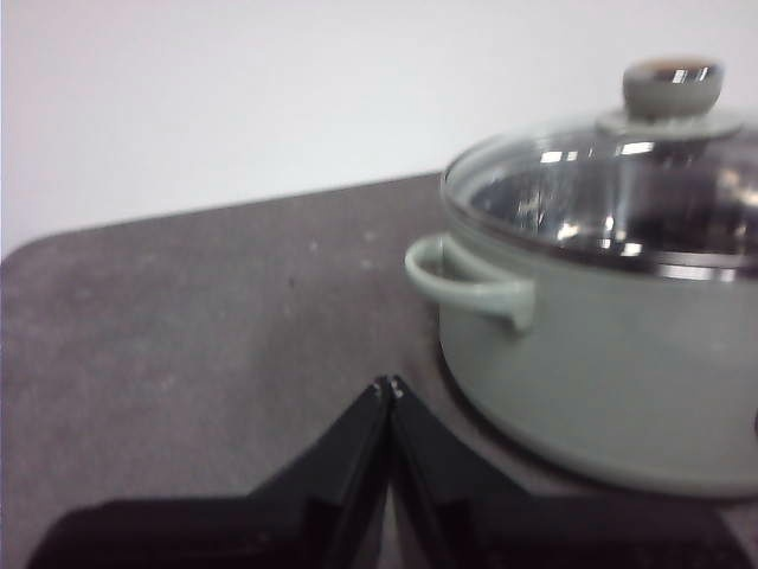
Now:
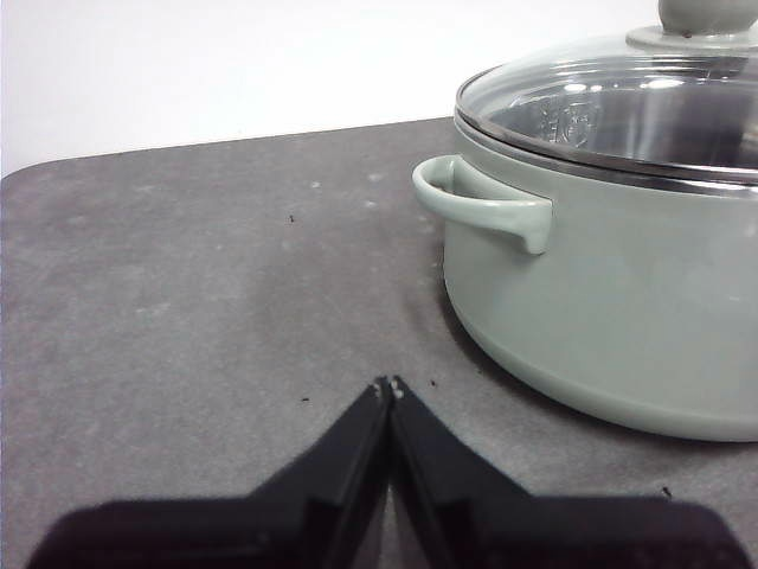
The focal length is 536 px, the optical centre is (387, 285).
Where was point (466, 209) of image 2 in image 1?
[455, 294]
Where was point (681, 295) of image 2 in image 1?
[661, 368]
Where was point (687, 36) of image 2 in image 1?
[651, 122]
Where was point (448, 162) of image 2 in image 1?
[438, 242]
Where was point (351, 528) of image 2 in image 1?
on the gripper
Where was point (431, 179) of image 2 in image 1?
[422, 260]
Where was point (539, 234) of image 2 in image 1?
[525, 314]
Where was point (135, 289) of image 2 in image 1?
[142, 363]
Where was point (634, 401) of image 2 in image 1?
[627, 466]
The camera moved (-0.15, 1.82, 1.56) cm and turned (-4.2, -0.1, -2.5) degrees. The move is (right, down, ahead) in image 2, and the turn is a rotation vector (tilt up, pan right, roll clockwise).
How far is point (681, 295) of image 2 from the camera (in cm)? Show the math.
Same point in image 1: (661, 368)
Lens distortion: small
Without the rotation = (661, 368) rotated by (4.2, 0.1, 2.5) degrees = (657, 340)
Shift in y = 340 - 295 = 45 px
Pixels from centre = 340 - 285 = 55 px
Depth = (focal length * move down - pixels from centre * move ahead) / shift = (536 * 1.82 - 55 * 1.56) / 45 = (975.52 - 85.8) / 45 = 889.72 / 45 = 19.8 cm
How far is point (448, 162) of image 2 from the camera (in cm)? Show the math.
Same point in image 1: (438, 242)
Lens distortion: small
Without the rotation = (438, 242) rotated by (4.2, 0.1, 2.5) degrees = (442, 204)
Shift in y = 204 - 162 = 42 px
Pixels from centre = 204 - 285 = -81 px
Depth = (focal length * move down - pixels from centre * move ahead) / shift = (536 * 1.82 - (-81) * 1.56) / 42 = (975.52 - (-126.36)) / 42 = 1101.88 / 42 = 26.2 cm
